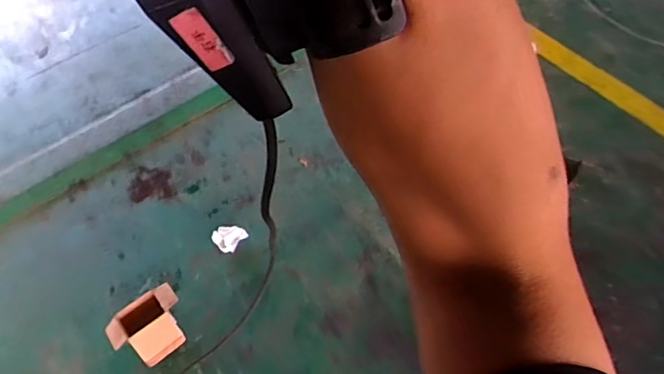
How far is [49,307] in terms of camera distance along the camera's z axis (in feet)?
5.141

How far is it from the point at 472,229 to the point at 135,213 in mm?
1766

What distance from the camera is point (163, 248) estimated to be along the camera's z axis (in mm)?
1698

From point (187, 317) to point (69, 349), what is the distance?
0.348 metres

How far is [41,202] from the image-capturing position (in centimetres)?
182.5

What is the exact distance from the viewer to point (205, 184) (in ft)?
5.985

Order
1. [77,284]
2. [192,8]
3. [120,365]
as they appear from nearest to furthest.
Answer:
1. [192,8]
2. [120,365]
3. [77,284]

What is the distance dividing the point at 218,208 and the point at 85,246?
46.1cm

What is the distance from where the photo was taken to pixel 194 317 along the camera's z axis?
5.155ft

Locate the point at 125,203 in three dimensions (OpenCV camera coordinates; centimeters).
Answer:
(-74.9, 6.0, 182.7)

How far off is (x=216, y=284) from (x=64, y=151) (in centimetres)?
81.2

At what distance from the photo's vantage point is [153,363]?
4.779ft

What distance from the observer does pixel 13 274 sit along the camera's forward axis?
164.3 cm

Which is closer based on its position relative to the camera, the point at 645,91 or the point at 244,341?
the point at 244,341

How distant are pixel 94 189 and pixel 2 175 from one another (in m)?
0.320

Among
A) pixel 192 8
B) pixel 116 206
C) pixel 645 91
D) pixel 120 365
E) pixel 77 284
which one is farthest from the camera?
pixel 645 91

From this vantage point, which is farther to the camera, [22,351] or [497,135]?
[22,351]

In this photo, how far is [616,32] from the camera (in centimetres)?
237.1

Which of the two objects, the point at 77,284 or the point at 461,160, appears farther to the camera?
the point at 77,284

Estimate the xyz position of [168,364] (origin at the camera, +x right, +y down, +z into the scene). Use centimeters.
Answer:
(-47.7, 51.8, 146.9)

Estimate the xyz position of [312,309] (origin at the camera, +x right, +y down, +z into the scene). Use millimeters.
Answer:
(-63, 388, 1589)

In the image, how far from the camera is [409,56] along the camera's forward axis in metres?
0.162

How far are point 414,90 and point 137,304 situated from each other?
1.513 meters
